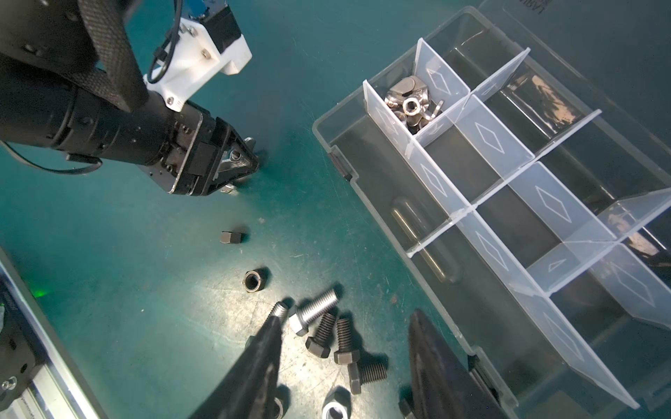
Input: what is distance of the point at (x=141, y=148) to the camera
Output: 17.1cm
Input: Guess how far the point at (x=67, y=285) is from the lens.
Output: 30.3cm
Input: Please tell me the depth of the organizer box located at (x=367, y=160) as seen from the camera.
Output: 26.8cm
